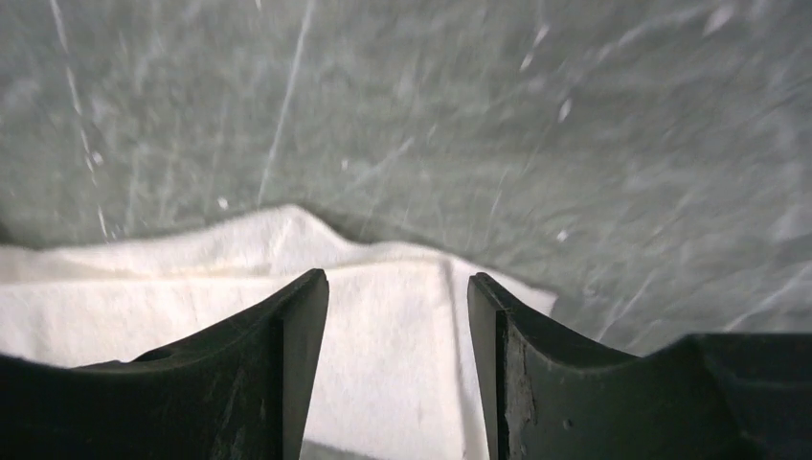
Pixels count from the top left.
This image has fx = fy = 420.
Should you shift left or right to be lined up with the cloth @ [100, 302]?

left

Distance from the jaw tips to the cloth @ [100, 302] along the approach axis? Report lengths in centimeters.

8.1 cm

